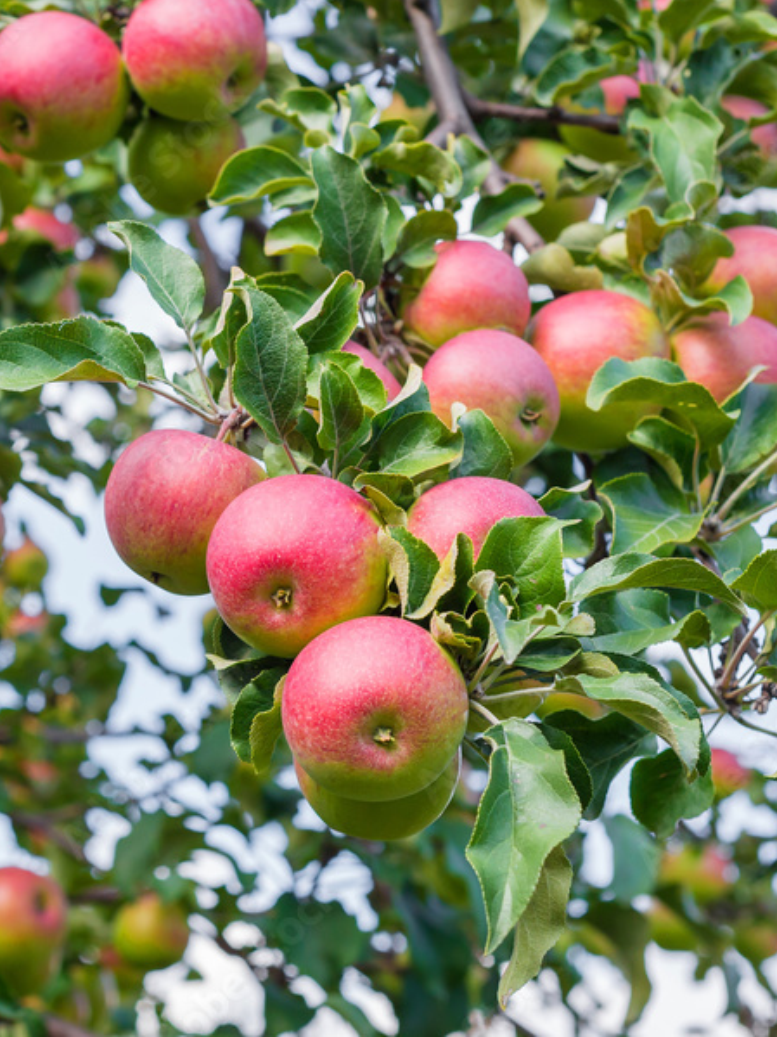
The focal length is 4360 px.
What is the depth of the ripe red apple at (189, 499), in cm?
183.6
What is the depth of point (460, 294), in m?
1.922
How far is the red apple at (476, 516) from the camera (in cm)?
180.6
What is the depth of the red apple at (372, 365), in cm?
189.0
